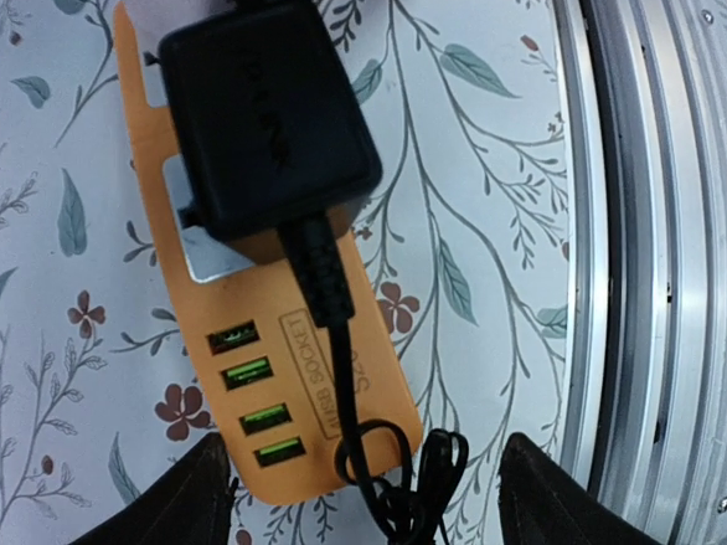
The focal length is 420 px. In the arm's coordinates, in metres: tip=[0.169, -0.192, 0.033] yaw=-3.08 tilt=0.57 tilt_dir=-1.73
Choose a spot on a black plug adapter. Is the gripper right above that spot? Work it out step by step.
Black plug adapter: at (278, 150)
Where the gripper would land: (366, 459)
Error right in the image ≈ -0.018 m
Error up in the image ≈ 0.060 m
Image right, in the arm's axes = (cos(yaw), sin(yaw)) = (cos(-3.08), sin(-3.08)) = (-0.998, -0.062)
Image up, in the arm's axes = (-sin(yaw), cos(yaw)) = (0.062, -0.998)
Move = error right * image right + error up * image up = -0.018 * (-0.998, -0.062) + 0.060 * (0.062, -0.998) = (0.022, -0.059) m
Goal = tip + move = (0.169, -0.192) + (0.022, -0.059) = (0.191, -0.251) m
Distance to move = sqrt(0.022^2 + (-0.059)^2) = 0.063 m
Lined up (within 0.02 m)? 0.063 >= 0.02, so no
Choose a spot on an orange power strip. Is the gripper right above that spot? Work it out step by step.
Orange power strip: at (259, 355)
Where the gripper would land: (366, 459)
Error right in the image ≈ -0.025 m
Error up in the image ≈ 0.026 m
Image right, in the arm's axes = (cos(yaw), sin(yaw)) = (cos(-3.08), sin(-3.08)) = (-0.998, -0.062)
Image up, in the arm's axes = (-sin(yaw), cos(yaw)) = (0.062, -0.998)
Move = error right * image right + error up * image up = -0.025 * (-0.998, -0.062) + 0.026 * (0.062, -0.998) = (0.027, -0.024) m
Goal = tip + move = (0.169, -0.192) + (0.027, -0.024) = (0.196, -0.216) m
Distance to move = sqrt(0.027^2 + (-0.024)^2) = 0.036 m
Lined up (within 0.02 m)? 0.036 >= 0.02, so no
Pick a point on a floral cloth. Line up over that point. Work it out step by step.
Floral cloth: at (88, 405)
Where the gripper would land: (366, 459)
Error right in the image ≈ -0.091 m
Error up in the image ≈ -0.001 m
Image right, in the arm's axes = (cos(yaw), sin(yaw)) = (cos(-3.08), sin(-3.08)) = (-0.998, -0.062)
Image up, in the arm's axes = (-sin(yaw), cos(yaw)) = (0.062, -0.998)
Move = error right * image right + error up * image up = -0.091 * (-0.998, -0.062) + (-0.001) * (0.062, -0.998) = (0.091, 0.007) m
Goal = tip + move = (0.169, -0.192) + (0.091, 0.007) = (0.260, -0.185) m
Distance to move = sqrt(0.091^2 + 0.007^2) = 0.091 m
Lined up before the move (within 0.02 m)? 0.091 >= 0.02, so no
